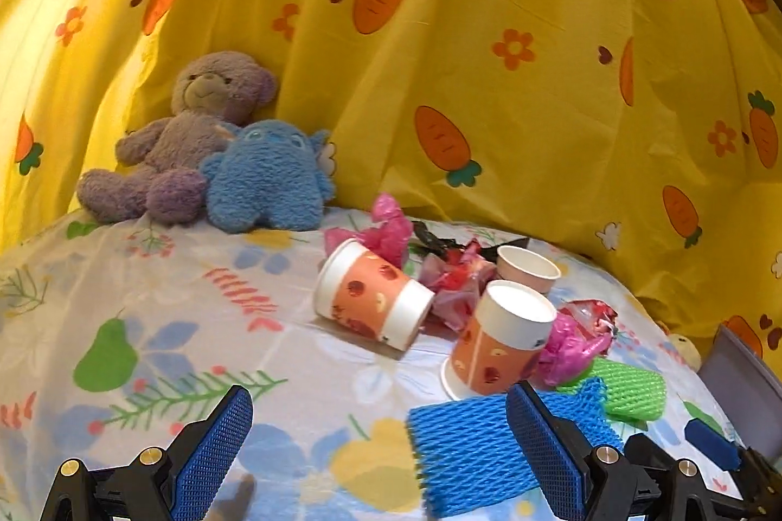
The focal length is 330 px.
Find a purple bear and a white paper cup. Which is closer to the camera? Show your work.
Purple bear: at (222, 87), depth ≈ 42.8 cm
White paper cup: at (360, 292), depth ≈ 24.6 cm
Comparison: 24.6 < 42.8
Closer: white paper cup
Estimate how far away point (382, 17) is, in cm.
39.4
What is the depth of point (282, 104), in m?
0.47
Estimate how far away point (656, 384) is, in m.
0.22
